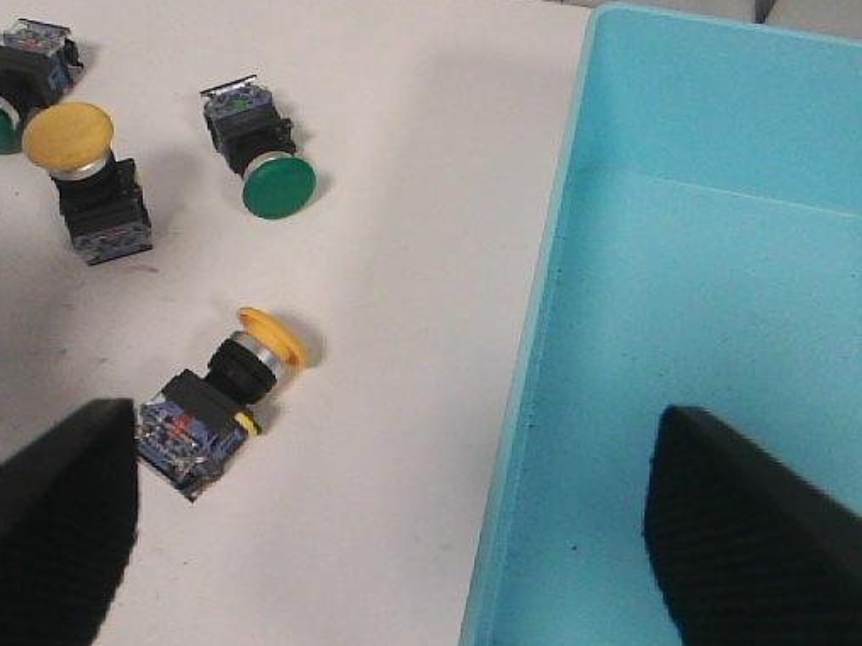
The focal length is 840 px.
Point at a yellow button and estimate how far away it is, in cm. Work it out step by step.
Pixel: (67, 136)
Opposite edges: (22, 136), (111, 136)
Span in pixels = 111 − 22 = 89 px
Physical span ≈ 3.8 cm
Distance = focal length × physical span ÷ span in pixels = 840 × 3.8 ÷ 89 = 35.9 cm
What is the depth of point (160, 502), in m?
0.356
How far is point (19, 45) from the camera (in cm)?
47.5
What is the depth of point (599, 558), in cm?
34.0
